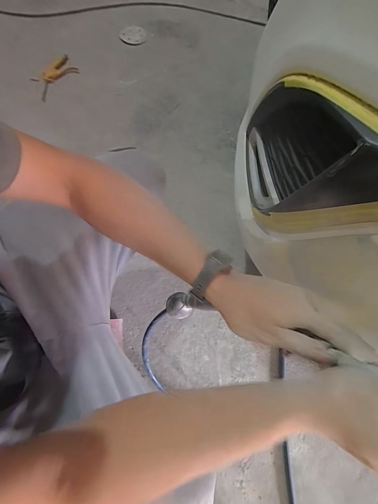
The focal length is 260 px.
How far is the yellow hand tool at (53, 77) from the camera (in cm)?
90.6
